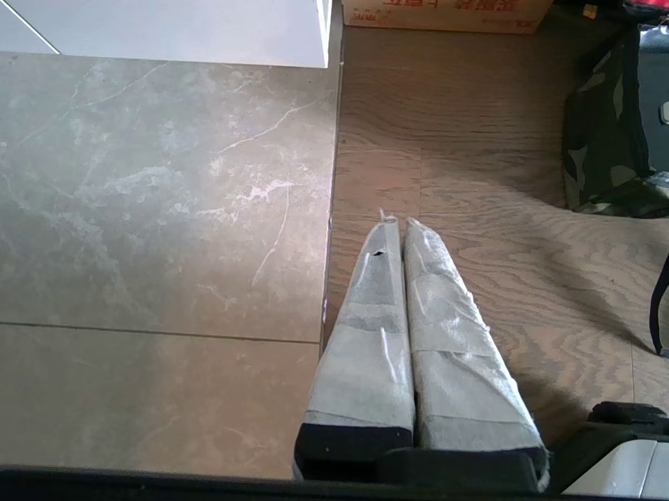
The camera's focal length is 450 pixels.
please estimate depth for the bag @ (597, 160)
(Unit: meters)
0.580 meters.
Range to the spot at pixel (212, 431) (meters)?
0.623 meters.
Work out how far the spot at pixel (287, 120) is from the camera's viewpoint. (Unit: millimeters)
710 millimeters.
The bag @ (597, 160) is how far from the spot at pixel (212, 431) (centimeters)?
63.9 centimeters.
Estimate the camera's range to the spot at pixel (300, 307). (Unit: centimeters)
65.0 centimeters.
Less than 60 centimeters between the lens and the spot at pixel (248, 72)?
No.
